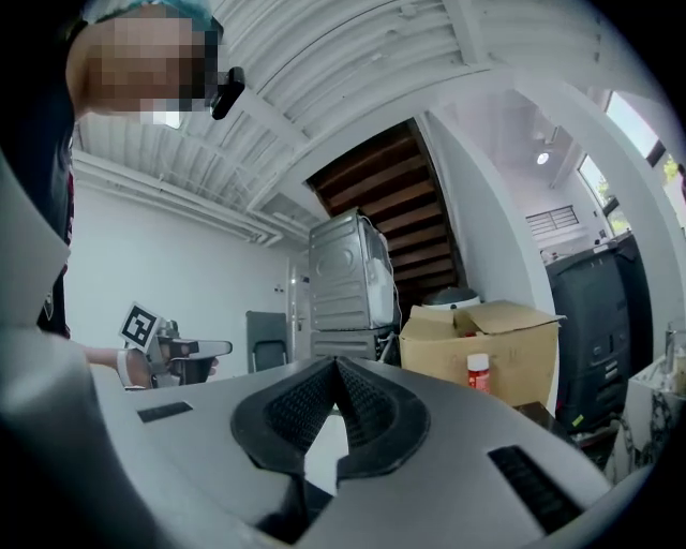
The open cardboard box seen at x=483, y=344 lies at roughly 0.4 meters from the camera.
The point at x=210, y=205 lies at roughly 1.5 meters from the camera.
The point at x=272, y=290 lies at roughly 2.4 meters from the camera.
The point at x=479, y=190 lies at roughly 0.7 meters from the camera.
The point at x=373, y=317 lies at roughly 0.9 meters from the camera.
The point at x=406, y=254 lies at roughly 2.1 meters from the camera.
